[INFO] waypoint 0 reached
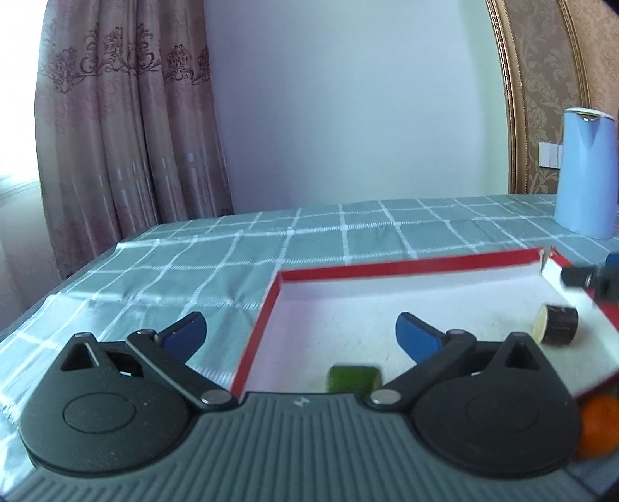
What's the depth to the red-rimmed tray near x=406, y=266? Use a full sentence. The red-rimmed tray near x=406, y=266 sits 11.1 inches from the camera.
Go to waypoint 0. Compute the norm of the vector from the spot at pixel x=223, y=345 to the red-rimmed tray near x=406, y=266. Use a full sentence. The vector from the spot at pixel x=223, y=345 to the red-rimmed tray near x=406, y=266 has a length of 7.6 inches.
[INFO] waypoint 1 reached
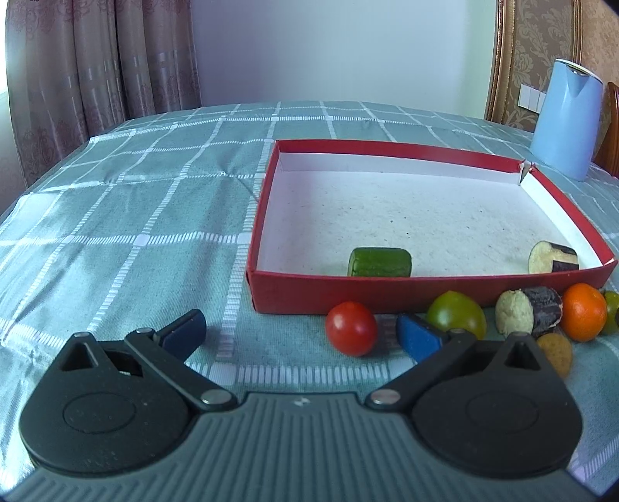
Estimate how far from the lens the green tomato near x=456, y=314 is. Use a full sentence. The range from the camera to the green tomato near x=456, y=314 is 4.9 inches.
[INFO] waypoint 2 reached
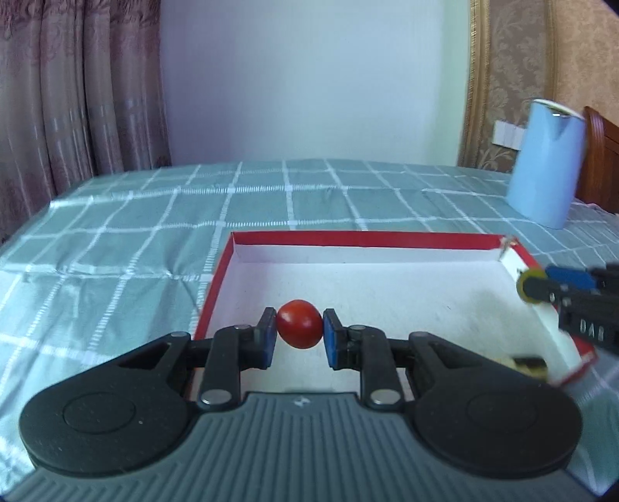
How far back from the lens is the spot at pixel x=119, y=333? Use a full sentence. Looking through the camera, the spot at pixel x=119, y=333 is about 7.8 inches away.
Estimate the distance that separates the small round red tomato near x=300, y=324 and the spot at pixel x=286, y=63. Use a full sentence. distance from the small round red tomato near x=300, y=324 to the spot at pixel x=286, y=63 is roughly 42.5 inches
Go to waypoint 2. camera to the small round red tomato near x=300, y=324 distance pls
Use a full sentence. The z-distance from the camera to the small round red tomato near x=300, y=324 is 5.2 inches.
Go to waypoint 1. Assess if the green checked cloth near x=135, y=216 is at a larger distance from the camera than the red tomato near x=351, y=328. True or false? true
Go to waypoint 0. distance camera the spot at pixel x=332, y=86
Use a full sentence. The distance between the lens and the spot at pixel x=332, y=86 is 40.1 inches.
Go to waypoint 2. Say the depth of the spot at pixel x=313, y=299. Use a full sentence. The spot at pixel x=313, y=299 has a depth from the camera of 9.6 inches.
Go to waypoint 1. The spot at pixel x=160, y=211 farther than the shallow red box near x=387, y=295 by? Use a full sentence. Seen from the camera, the spot at pixel x=160, y=211 lies further off than the shallow red box near x=387, y=295 by about 4.0 inches.
